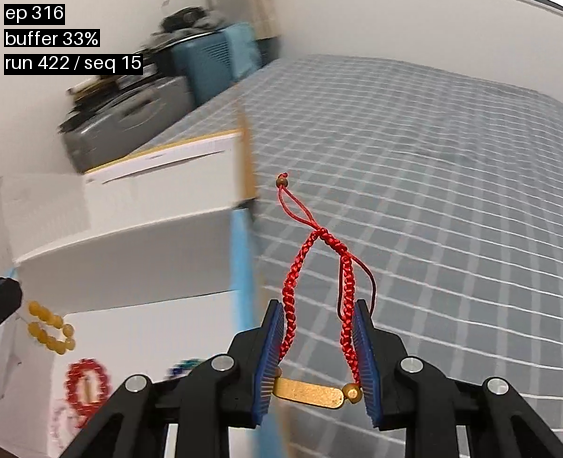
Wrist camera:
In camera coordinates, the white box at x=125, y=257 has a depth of 280 mm.
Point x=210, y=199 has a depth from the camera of 480 mm.
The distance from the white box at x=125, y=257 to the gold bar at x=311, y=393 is 257 mm.
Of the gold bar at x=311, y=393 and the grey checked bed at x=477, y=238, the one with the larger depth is the grey checked bed.
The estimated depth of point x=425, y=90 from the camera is 770 mm.
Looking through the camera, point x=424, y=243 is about 351 mm away.
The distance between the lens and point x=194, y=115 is 846 mm.
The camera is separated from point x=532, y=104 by 629 mm.
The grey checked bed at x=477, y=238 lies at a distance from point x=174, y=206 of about 486 mm.
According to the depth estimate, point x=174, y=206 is 480 mm from the camera.
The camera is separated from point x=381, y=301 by 296 mm.
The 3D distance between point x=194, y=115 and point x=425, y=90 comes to 741 mm.
